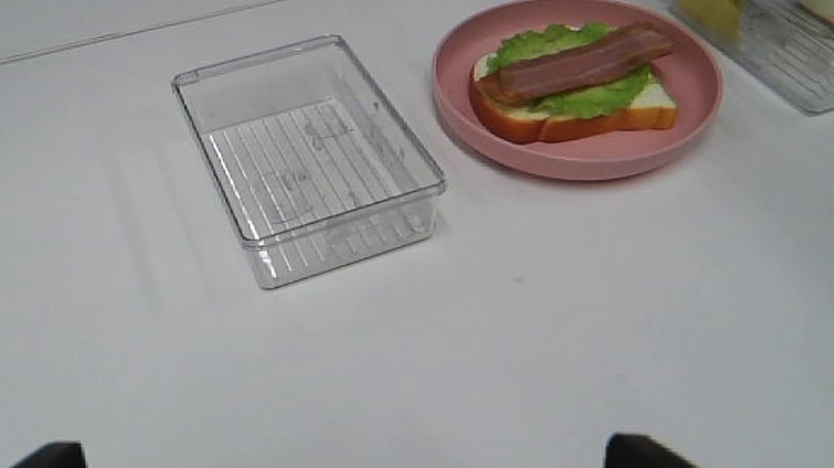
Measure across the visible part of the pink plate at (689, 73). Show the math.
Actual size ≈ 20.2 cm
Edges: (435, 88), (721, 88)
Size in pixels = 721 - 435 = 286 px
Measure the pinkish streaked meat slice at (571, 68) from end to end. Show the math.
Actual size ≈ 14.6 cm
Edges: (490, 95), (667, 37)
Size in pixels = sqrt((667 - 490)^2 + (95 - 37)^2) = 186 px
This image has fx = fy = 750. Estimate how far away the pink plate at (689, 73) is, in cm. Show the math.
Distance from the camera = focal length * actual size / size in pixels = 750 * 20.2 / 286 = 53.0 cm
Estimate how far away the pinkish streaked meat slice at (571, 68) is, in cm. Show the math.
Distance from the camera = focal length * actual size / size in pixels = 750 * 14.6 / 186 = 58.9 cm
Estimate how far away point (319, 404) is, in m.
0.418
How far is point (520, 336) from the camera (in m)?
0.443
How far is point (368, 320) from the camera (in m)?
0.455
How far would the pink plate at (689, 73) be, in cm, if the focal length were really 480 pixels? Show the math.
Distance from the camera = focal length * actual size / size in pixels = 480 * 20.2 / 286 = 33.9 cm
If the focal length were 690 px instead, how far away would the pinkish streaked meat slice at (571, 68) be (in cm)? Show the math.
Distance from the camera = focal length * actual size / size in pixels = 690 * 14.6 / 186 = 54.2 cm
